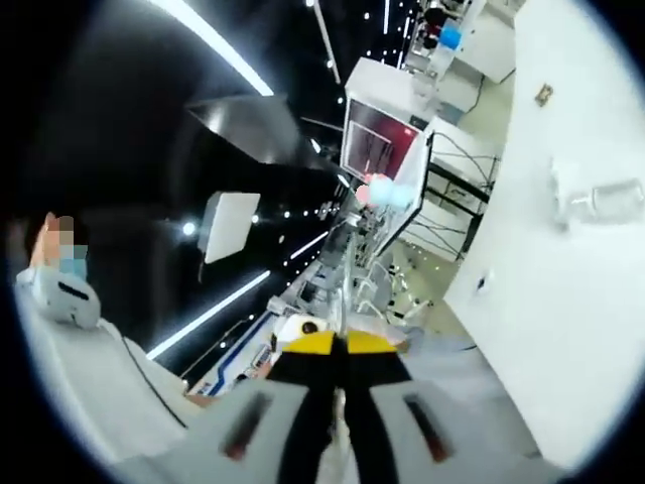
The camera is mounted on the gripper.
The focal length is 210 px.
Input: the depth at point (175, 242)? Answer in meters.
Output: 2.023 m from the camera.
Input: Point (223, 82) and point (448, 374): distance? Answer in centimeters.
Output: Just about 265.8 cm.
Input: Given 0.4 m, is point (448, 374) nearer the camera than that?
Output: yes
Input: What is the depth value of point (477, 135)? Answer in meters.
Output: Close to 2.218 m.
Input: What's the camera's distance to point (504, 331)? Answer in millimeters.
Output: The camera is 205 mm from point (504, 331).
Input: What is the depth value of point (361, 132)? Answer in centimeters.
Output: I'd say 60.6 cm.
